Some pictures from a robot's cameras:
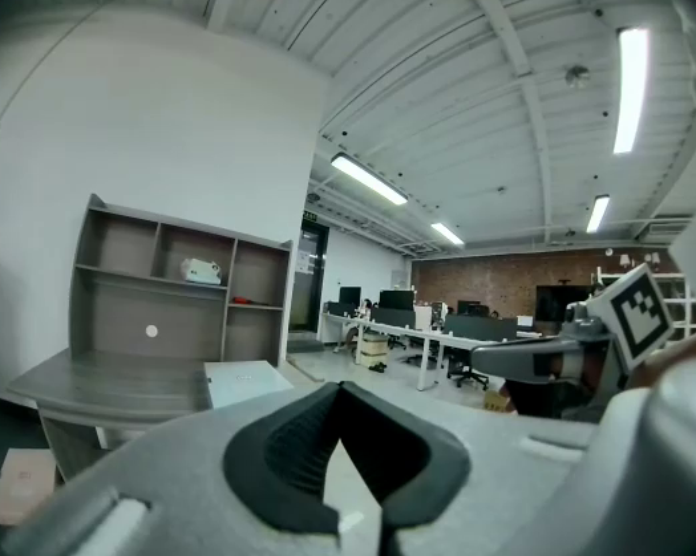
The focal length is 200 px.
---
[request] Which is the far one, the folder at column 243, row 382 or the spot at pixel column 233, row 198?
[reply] The spot at pixel column 233, row 198 is the more distant one.
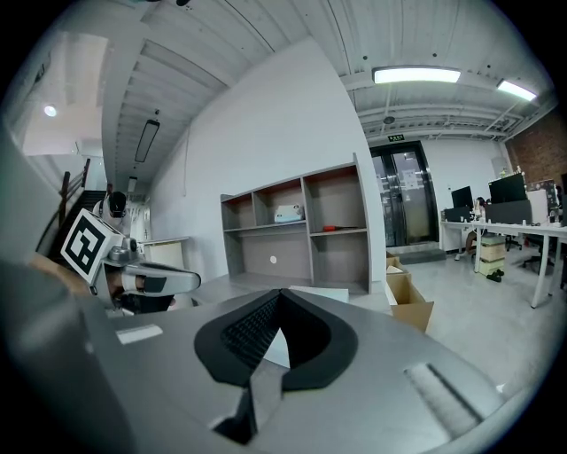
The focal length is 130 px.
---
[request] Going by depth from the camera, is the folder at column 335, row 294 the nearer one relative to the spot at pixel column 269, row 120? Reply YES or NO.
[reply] YES
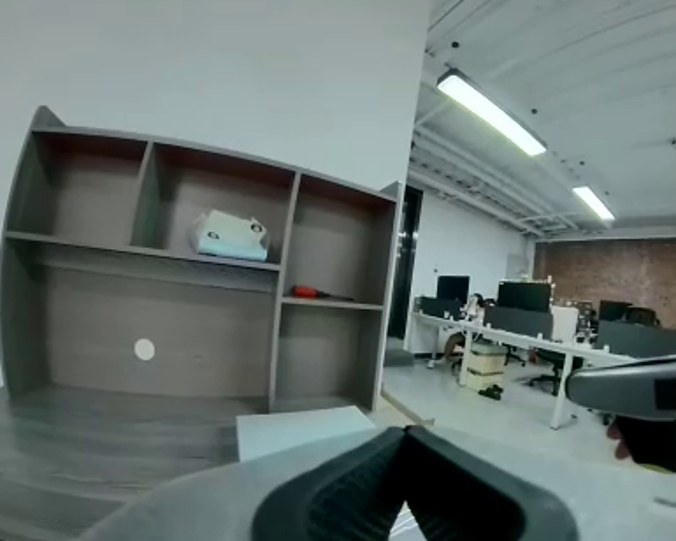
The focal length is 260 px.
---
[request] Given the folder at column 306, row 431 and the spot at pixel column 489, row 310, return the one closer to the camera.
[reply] Looks like the folder at column 306, row 431.
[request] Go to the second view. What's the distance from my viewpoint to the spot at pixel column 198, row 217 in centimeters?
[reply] Looks like 130.9 cm.
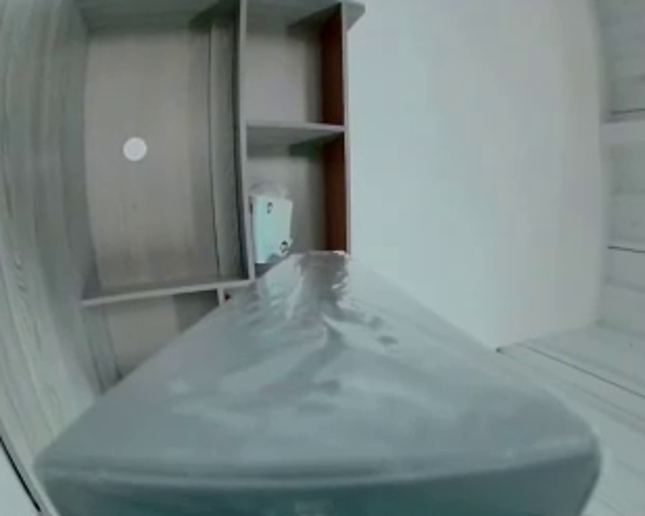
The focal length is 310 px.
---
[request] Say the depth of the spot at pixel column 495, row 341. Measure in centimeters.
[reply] Approximately 107.8 cm.
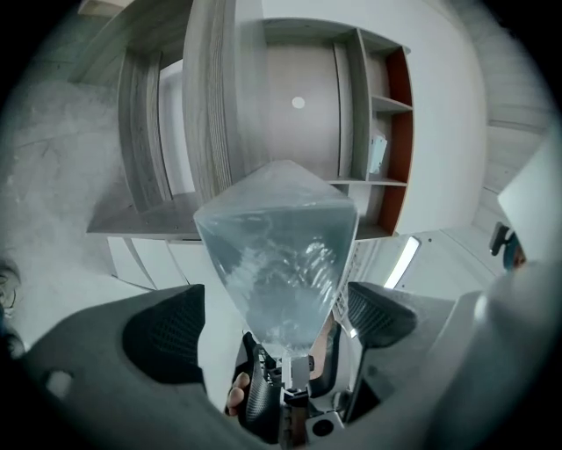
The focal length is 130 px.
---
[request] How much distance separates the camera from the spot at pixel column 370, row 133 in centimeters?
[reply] About 34.0 cm from the camera.
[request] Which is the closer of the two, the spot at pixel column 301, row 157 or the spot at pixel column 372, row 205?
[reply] Looks like the spot at pixel column 301, row 157.
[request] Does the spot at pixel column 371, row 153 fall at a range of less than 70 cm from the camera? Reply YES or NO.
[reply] YES
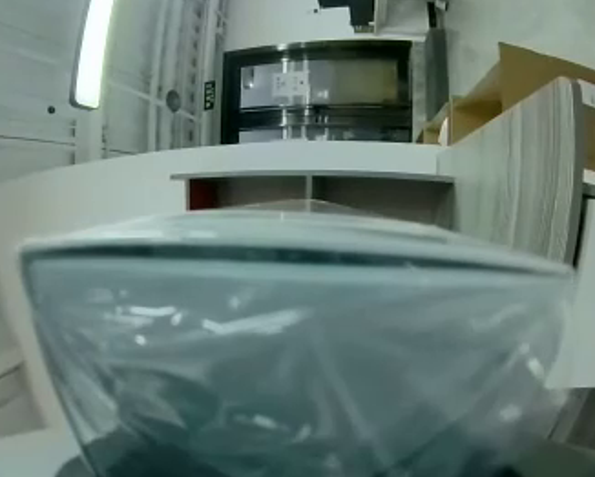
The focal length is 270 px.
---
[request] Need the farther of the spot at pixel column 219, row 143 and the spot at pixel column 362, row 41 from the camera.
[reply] I'd go with the spot at pixel column 219, row 143.
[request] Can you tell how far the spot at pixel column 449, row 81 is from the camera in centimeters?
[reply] The spot at pixel column 449, row 81 sits about 251.3 cm away.
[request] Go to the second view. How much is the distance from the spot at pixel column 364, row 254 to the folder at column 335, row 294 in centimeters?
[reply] ~27.9 cm
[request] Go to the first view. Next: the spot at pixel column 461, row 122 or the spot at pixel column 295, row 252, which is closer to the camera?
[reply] Going with the spot at pixel column 295, row 252.
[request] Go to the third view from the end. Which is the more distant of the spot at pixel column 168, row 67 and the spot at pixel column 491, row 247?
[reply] The spot at pixel column 491, row 247 is further.
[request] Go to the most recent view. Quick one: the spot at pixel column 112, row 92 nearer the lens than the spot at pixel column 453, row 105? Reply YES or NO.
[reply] NO
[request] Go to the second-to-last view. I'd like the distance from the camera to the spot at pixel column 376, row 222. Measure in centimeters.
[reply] Estimated at 61.6 cm.
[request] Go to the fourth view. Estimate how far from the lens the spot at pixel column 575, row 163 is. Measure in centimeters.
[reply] Somewhere near 115.5 cm.
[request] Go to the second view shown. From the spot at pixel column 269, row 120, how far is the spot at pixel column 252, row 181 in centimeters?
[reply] Estimated: 47.3 cm.
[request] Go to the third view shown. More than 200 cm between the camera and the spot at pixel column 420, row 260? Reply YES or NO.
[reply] YES
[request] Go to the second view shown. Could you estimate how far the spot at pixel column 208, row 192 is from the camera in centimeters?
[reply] 119.2 cm, roughly.
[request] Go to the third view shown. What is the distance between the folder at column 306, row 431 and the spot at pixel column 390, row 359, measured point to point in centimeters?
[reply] Straight line: 324.5 cm.
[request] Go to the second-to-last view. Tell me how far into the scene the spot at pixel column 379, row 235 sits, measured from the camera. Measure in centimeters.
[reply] Roughly 55.2 cm from the viewpoint.
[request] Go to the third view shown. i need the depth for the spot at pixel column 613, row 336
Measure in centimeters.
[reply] It's 122.6 cm away.
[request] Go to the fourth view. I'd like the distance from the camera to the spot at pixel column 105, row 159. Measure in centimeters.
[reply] Its depth is about 62.1 cm.
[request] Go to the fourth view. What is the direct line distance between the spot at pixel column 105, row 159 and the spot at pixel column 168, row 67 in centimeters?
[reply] Somewhere around 24.2 cm.
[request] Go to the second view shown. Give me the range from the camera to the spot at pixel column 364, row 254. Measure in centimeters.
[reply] About 58.6 cm from the camera.
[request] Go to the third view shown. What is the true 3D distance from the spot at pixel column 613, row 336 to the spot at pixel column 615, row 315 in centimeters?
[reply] Roughly 250.2 cm in a straight line.
